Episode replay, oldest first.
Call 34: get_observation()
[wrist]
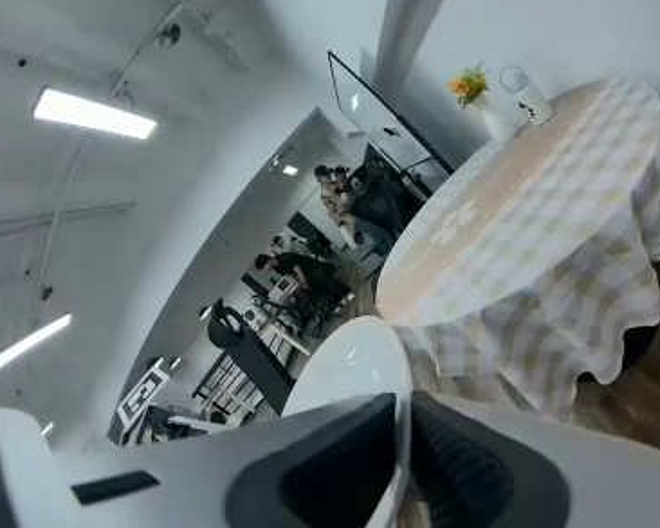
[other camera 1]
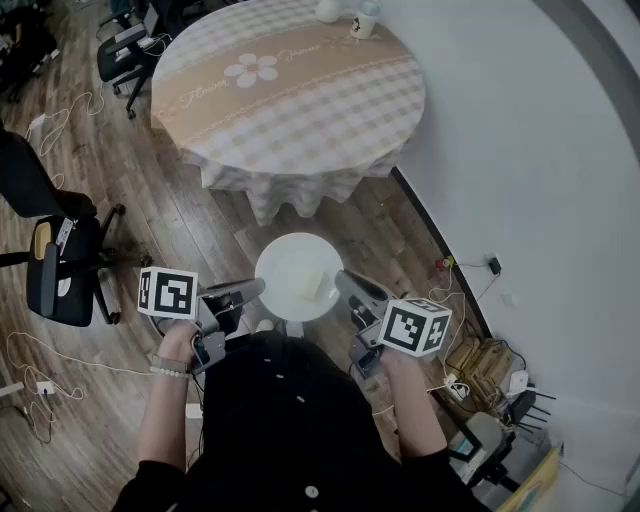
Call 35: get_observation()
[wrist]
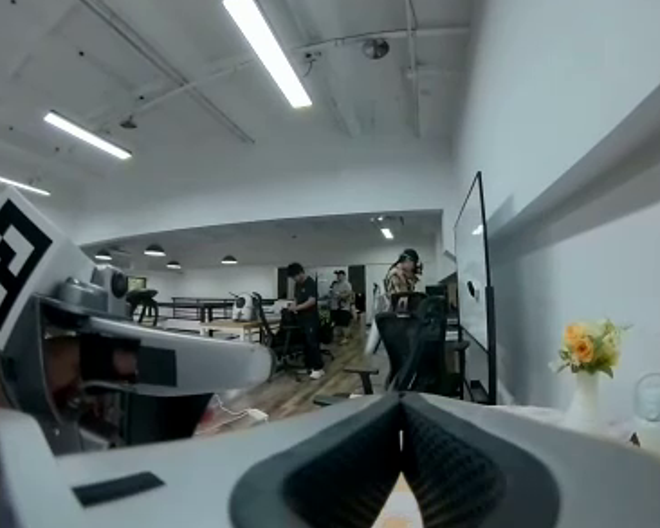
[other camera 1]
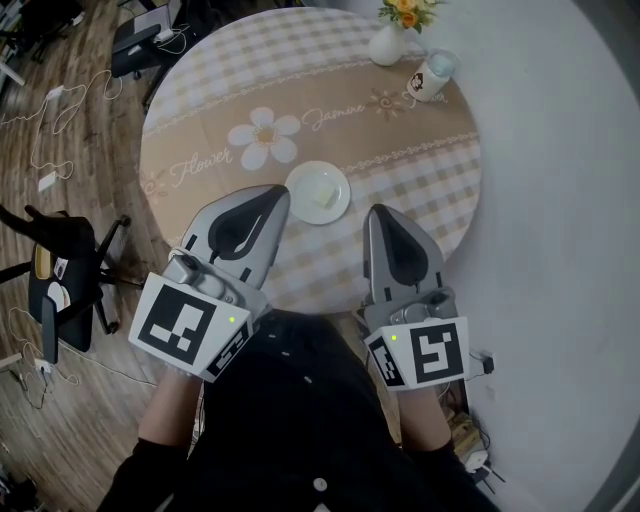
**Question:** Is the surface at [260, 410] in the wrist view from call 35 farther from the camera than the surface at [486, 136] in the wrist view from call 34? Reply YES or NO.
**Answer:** YES

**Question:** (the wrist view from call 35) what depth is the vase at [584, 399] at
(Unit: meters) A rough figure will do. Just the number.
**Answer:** 0.4

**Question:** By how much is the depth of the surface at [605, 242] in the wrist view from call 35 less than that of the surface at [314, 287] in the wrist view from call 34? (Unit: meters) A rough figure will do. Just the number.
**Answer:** 3.6

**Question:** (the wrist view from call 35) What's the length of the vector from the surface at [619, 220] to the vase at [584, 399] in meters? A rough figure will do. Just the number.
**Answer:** 0.5

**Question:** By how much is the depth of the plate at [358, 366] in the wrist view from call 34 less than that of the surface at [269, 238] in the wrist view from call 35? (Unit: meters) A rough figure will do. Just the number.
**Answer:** 4.4

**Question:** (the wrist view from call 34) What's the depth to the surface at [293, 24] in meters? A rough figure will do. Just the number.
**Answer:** 1.9

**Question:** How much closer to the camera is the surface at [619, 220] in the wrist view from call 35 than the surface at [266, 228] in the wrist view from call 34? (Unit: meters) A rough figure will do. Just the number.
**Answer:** 4.0

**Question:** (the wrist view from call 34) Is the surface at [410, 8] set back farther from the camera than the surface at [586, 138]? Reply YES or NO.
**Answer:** YES

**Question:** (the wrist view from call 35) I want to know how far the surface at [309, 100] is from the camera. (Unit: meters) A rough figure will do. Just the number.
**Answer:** 2.3

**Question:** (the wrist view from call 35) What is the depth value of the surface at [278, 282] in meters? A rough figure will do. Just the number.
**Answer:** 4.5

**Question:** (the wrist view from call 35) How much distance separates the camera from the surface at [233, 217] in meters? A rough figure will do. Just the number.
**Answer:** 3.9

